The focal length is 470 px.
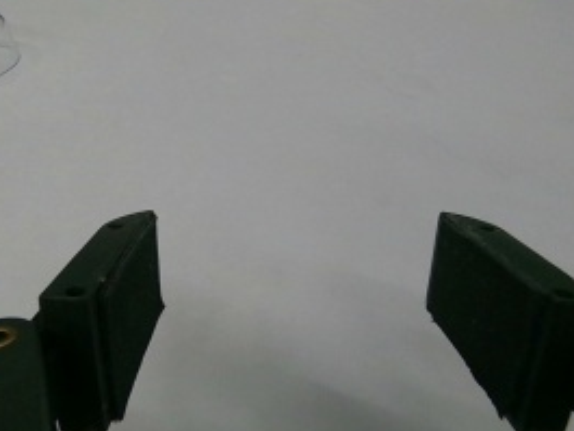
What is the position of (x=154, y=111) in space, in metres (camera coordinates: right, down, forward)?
(-0.061, -0.048, 0.214)

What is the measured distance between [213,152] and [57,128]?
7.3cm

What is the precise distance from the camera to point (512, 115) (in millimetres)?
220

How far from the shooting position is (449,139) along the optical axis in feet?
0.678

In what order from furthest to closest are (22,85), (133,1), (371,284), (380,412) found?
1. (133,1)
2. (22,85)
3. (371,284)
4. (380,412)

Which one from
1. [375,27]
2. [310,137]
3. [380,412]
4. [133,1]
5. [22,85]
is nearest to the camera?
[380,412]

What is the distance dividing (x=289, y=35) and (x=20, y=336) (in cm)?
24.2

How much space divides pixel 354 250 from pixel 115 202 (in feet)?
0.292

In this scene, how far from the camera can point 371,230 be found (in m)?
0.167

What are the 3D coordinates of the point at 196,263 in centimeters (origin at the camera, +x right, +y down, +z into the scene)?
(-3.0, 1.6, 15.4)

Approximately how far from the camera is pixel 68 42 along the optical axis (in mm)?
260

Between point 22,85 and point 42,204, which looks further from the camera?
point 22,85

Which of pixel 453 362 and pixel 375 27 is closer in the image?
pixel 453 362

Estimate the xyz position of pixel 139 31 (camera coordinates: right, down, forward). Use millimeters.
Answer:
(-86, -107, 270)

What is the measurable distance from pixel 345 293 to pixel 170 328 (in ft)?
0.180

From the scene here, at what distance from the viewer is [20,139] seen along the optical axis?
0.197 meters

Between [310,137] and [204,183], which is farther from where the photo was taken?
[310,137]

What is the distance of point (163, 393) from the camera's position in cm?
12.3

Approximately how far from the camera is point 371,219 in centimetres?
17.1

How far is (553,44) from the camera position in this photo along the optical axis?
10.63 inches

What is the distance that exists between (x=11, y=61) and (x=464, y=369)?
259 mm

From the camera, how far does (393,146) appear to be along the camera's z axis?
0.202 metres

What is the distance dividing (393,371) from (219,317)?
0.170 ft
